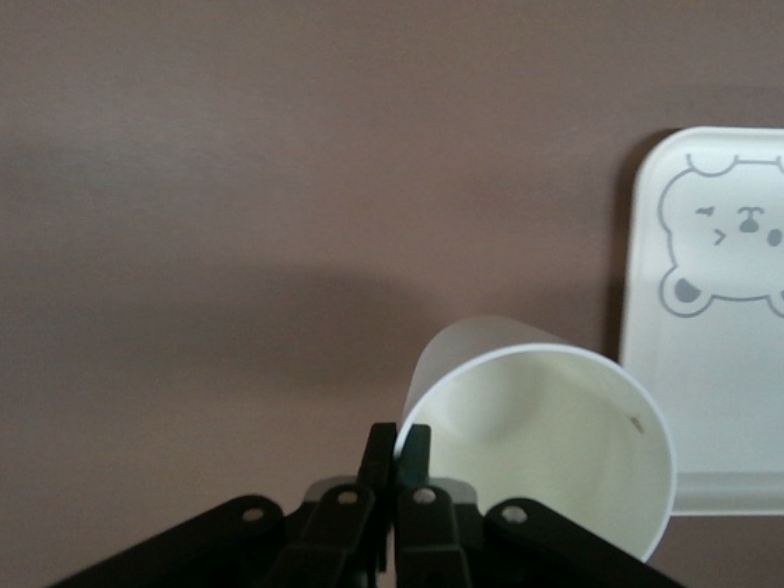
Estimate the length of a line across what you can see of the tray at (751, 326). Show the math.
Real size ≈ 22.1 cm
Opposite edges: (748, 129), (748, 513)
Size in pixels = 513 - 129 = 384 px
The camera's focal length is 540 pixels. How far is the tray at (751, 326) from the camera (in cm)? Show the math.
Depth = focal length · real size / size in pixels = 540 · 22.1 / 384 = 31.1 cm
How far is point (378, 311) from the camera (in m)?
0.300
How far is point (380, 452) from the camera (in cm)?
14.4
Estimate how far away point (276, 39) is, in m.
0.274
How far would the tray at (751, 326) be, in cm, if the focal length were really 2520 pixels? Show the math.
Depth = focal length · real size / size in pixels = 2520 · 22.1 / 384 = 145.0 cm
